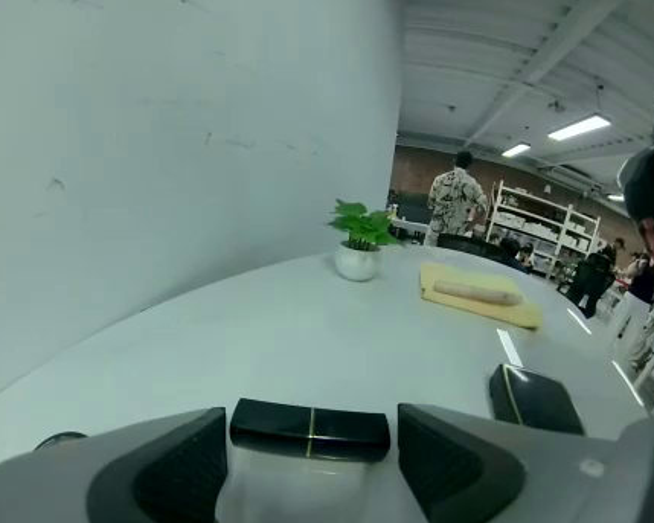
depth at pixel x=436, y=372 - 15 centimetres.
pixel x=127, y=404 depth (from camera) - 9 centimetres.
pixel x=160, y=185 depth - 19 centimetres.
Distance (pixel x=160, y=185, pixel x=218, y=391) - 19 centimetres.
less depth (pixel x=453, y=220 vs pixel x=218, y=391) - Pixel x=218, y=391.
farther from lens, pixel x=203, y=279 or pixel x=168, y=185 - Pixel x=203, y=279.
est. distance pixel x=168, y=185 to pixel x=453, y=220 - 237 centimetres.
